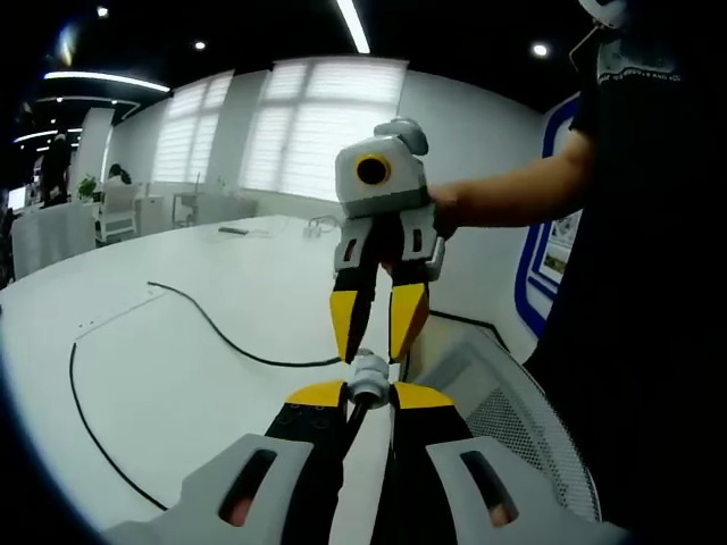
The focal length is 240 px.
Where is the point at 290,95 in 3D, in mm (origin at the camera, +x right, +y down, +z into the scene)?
(-940, -2169, 2206)

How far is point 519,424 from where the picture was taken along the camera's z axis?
172 mm

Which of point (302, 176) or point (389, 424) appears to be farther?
point (302, 176)

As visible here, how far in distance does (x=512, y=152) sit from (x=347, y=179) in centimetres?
257.3

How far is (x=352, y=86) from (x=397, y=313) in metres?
2.867

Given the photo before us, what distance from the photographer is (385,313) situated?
64.6cm

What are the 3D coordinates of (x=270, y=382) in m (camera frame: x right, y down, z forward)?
(-0.149, 0.164, 0.324)

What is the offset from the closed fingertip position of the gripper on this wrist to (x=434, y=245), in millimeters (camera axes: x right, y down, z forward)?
(46, -81, 59)

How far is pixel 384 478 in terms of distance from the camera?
0.211 meters

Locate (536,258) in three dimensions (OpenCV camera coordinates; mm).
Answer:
(1510, -153, 1773)

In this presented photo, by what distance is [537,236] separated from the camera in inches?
70.38

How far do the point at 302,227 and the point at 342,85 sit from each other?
1859 mm

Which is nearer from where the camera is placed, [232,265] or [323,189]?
[232,265]

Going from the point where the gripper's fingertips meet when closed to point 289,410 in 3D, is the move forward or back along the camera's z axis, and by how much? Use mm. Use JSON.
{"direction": "back", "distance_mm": 38}

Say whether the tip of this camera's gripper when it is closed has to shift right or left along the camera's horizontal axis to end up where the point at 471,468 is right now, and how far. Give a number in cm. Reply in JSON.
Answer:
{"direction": "right", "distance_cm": 2.7}

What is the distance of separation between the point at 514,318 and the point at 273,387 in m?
2.373

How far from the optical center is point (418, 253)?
0.568 feet

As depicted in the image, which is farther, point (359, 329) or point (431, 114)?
point (431, 114)

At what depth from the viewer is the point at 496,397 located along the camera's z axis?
0.722 ft

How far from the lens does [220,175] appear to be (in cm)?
262.9

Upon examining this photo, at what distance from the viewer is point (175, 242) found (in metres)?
0.790

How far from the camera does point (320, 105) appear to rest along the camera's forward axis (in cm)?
219.0

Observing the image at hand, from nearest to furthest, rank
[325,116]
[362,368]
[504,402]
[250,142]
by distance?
[362,368] < [504,402] < [325,116] < [250,142]

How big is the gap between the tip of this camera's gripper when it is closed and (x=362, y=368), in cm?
1.4

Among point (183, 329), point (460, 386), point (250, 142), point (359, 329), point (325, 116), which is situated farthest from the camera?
point (250, 142)

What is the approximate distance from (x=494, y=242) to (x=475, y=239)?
21.4 cm

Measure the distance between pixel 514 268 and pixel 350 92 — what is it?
2.604 m
